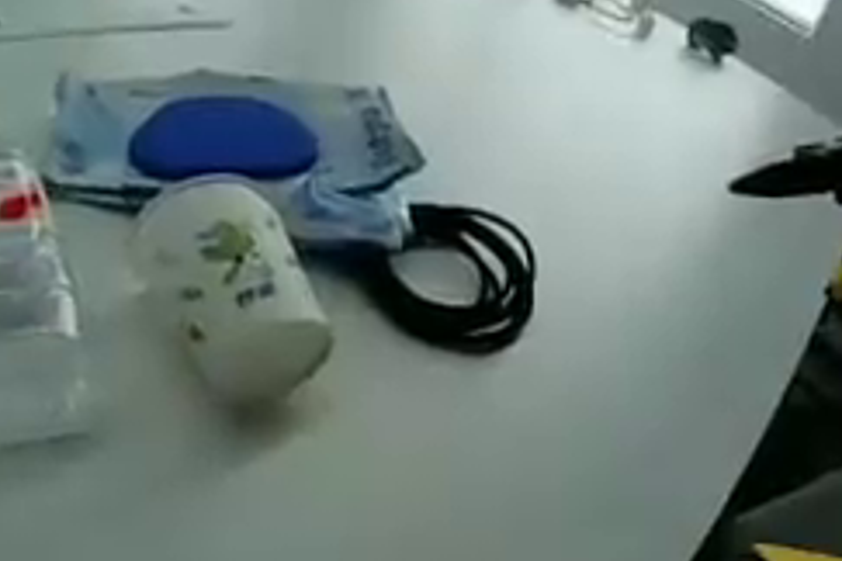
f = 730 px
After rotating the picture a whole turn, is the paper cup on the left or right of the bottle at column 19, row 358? right
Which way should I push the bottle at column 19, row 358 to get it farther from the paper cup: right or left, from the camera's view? left
